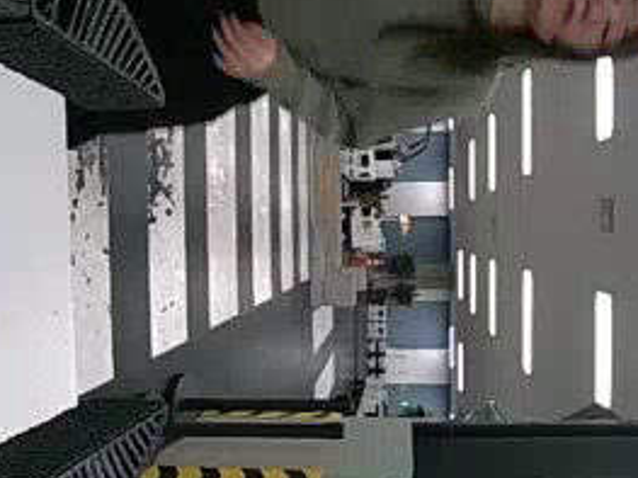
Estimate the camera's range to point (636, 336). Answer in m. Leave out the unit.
3.316
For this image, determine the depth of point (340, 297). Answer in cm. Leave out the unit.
668.8
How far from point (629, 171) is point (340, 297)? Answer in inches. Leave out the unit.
154.0
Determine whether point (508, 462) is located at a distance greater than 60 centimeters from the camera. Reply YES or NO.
YES
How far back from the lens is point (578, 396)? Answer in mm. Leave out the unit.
4404
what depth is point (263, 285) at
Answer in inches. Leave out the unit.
171.4
